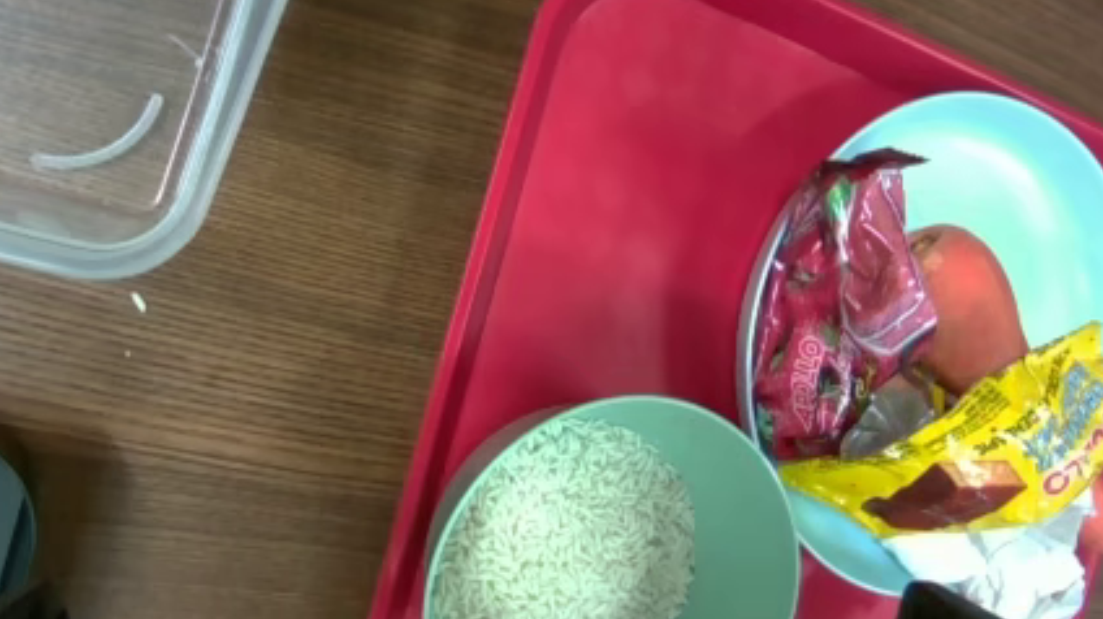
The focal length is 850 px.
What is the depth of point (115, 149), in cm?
23.3
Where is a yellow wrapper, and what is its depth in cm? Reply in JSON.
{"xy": [1002, 459], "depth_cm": 24.8}
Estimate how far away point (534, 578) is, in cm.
27.0
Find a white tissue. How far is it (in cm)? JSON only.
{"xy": [1010, 568], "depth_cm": 27.8}
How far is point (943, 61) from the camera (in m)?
0.30
